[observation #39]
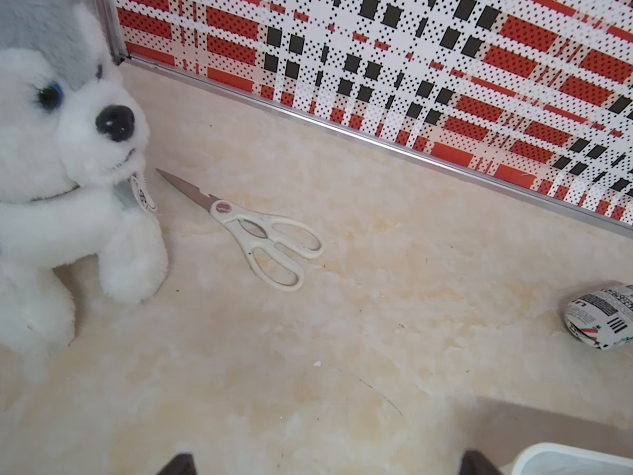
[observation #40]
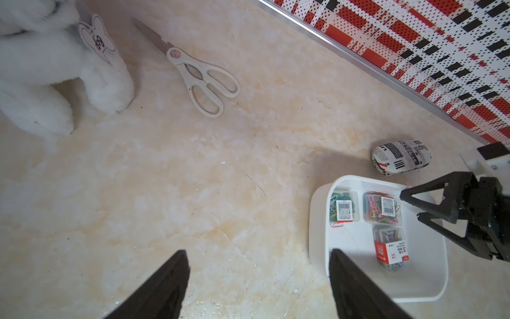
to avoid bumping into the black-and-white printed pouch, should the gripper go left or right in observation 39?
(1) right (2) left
(2) left

